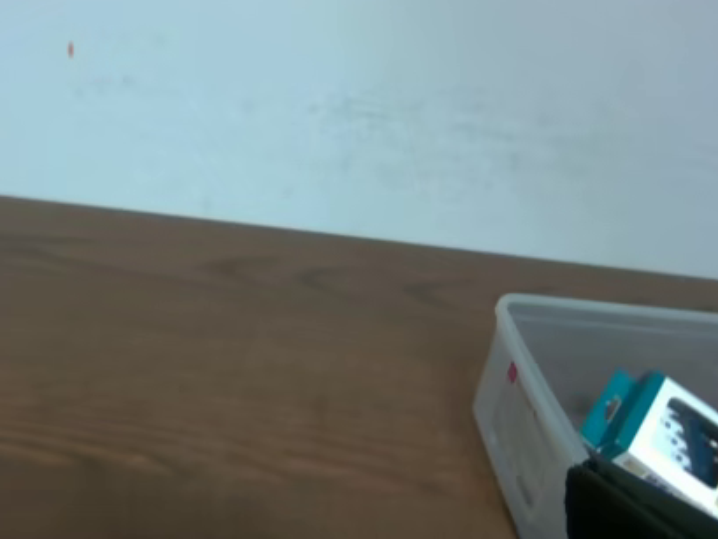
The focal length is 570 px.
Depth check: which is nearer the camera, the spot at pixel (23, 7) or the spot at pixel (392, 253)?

The spot at pixel (23, 7) is nearer.

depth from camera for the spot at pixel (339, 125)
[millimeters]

583mm or so.

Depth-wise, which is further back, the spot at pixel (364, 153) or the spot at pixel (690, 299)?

Looks like the spot at pixel (690, 299).

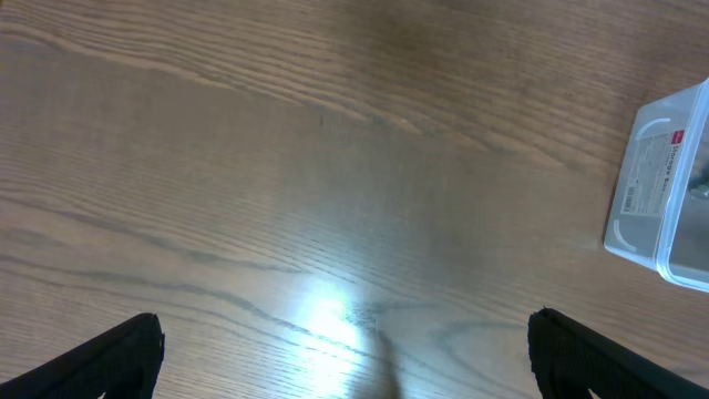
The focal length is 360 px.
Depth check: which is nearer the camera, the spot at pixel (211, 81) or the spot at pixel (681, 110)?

The spot at pixel (681, 110) is nearer.

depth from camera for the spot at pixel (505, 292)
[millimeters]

404mm or so.

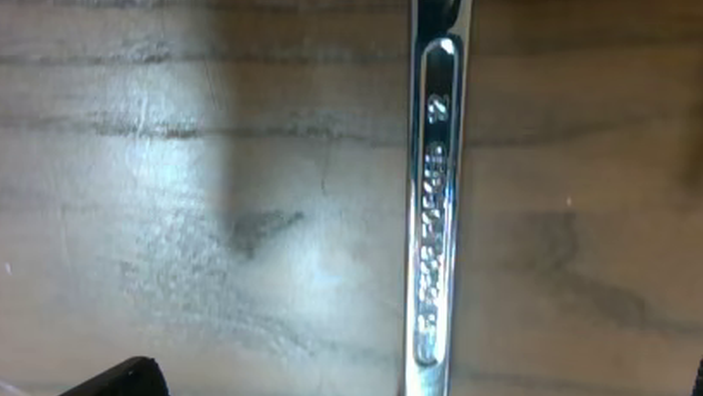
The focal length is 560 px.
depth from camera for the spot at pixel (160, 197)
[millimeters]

114mm or so.

